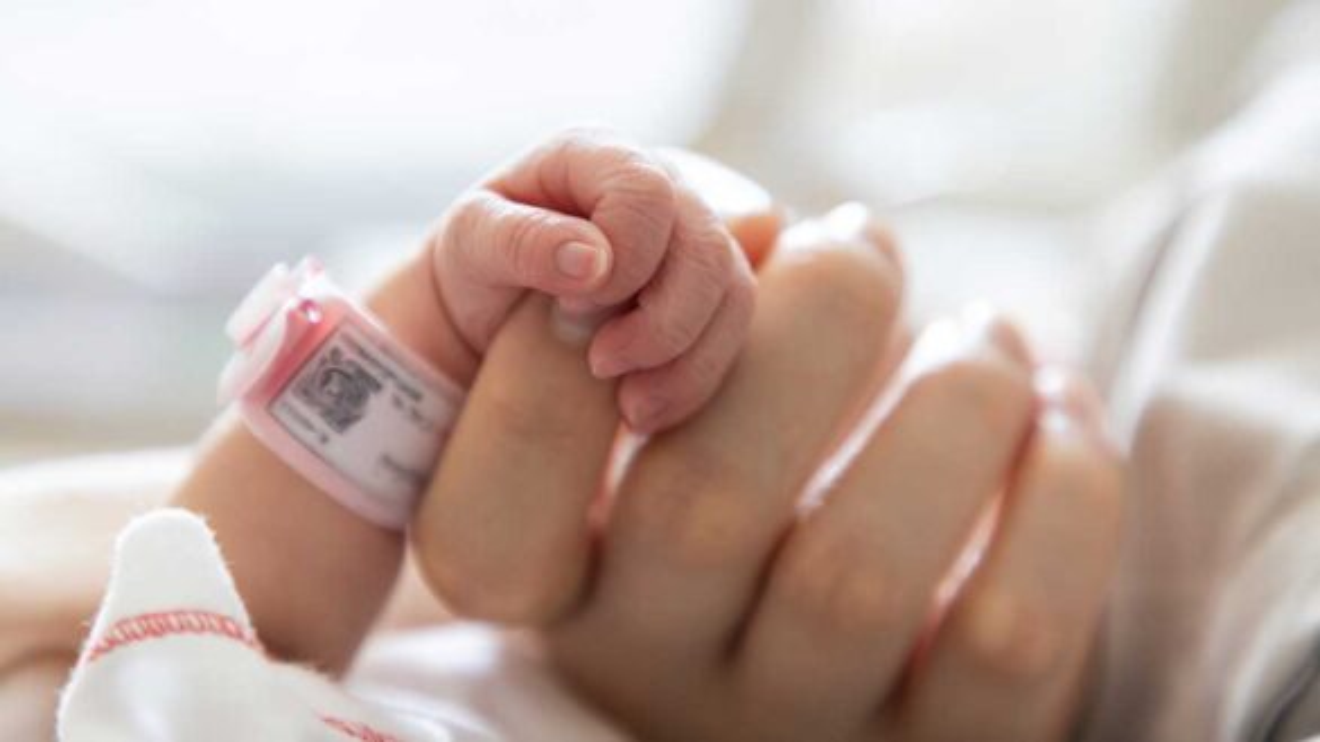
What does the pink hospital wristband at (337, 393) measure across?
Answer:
0.018 m
